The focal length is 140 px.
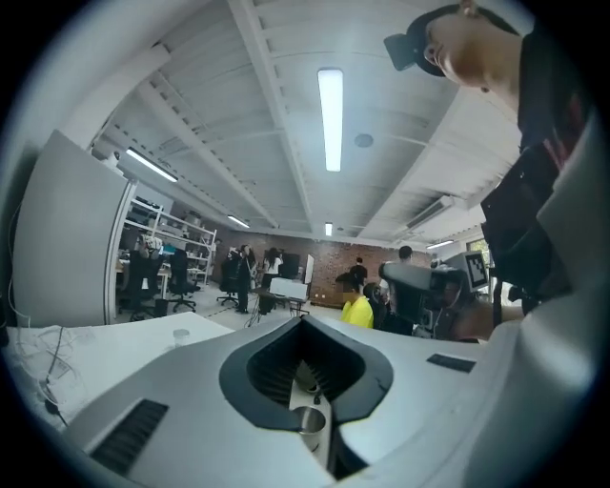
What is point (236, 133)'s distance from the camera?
5.463 feet

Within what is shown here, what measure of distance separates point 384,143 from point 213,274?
21.473 feet

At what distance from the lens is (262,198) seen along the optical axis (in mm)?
3721

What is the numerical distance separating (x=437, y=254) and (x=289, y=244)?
568.7cm

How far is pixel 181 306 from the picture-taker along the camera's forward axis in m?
2.273

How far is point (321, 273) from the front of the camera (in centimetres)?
518.9

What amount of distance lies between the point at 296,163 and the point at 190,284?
9.478 ft

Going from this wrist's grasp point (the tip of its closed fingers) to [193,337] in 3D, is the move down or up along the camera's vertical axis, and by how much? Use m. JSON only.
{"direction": "down", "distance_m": 0.475}

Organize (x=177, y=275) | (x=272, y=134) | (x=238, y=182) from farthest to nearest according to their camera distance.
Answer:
(x=238, y=182) > (x=177, y=275) > (x=272, y=134)

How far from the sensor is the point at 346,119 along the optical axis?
4.346 ft

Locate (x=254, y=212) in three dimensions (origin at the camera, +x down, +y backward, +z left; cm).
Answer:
(-108.0, -479.6, 177.1)

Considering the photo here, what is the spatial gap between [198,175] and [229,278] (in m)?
2.634

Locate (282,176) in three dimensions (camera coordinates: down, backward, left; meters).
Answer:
(-1.302, -2.664, 0.440)

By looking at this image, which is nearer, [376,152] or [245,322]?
[376,152]

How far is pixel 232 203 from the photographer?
422.5cm

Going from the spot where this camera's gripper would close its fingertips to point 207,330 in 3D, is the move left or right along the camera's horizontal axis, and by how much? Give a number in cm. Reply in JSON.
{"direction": "left", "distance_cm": 62.0}

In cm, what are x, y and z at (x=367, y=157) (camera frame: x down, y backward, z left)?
(-125.3, -184.0, -91.2)

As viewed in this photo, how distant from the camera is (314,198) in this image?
10.996 feet

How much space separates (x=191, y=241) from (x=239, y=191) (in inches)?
78.42

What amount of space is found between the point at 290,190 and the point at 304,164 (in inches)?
37.91

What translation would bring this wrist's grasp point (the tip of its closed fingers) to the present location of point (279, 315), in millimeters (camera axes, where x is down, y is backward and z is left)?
(1742, -3193, 631)

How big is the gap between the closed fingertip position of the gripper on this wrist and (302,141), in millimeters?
2204

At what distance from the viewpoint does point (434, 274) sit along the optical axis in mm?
177

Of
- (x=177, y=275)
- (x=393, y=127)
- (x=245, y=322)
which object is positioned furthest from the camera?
(x=245, y=322)

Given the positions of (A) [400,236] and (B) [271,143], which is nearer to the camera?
(B) [271,143]

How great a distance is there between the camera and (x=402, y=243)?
477.4 cm

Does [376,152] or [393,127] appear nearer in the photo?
[393,127]
